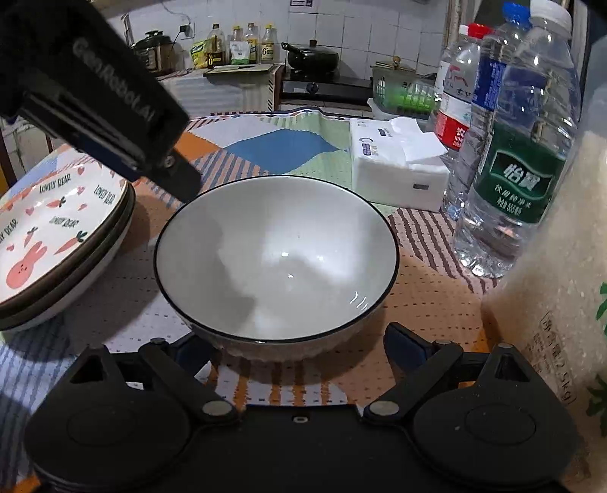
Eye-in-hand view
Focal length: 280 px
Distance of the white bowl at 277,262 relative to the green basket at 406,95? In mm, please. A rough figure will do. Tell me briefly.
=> Around 317 mm.
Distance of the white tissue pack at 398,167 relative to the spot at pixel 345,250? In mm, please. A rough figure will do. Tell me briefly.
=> Around 124 mm.
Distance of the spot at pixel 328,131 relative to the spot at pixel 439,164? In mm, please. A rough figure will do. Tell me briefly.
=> Around 236 mm.
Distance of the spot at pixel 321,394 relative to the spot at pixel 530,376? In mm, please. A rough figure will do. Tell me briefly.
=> Around 101 mm.
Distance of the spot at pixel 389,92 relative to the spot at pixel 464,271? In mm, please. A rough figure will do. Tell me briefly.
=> Around 277 mm.
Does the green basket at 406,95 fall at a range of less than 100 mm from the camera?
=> no
